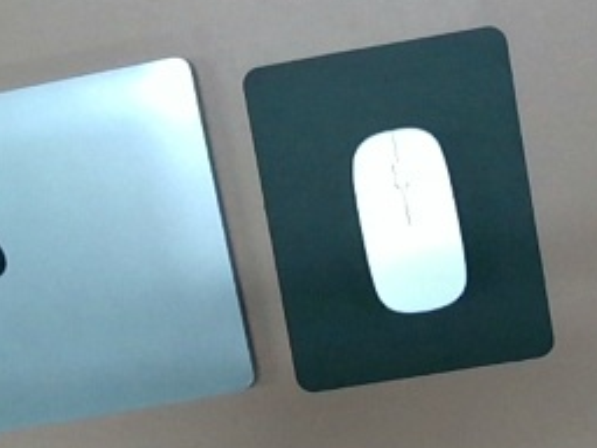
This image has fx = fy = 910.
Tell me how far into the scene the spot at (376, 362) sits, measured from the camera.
57.4 cm
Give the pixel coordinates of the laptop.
(50, 297)
